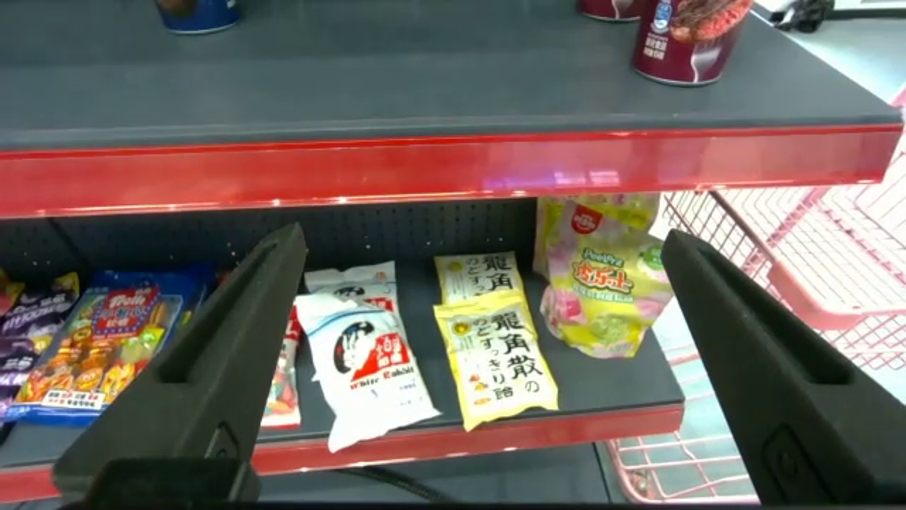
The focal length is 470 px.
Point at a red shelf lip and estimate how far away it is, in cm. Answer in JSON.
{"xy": [322, 172], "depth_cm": 28.4}
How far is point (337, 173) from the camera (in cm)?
28.5
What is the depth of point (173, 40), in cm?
39.5
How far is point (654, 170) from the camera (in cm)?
29.9
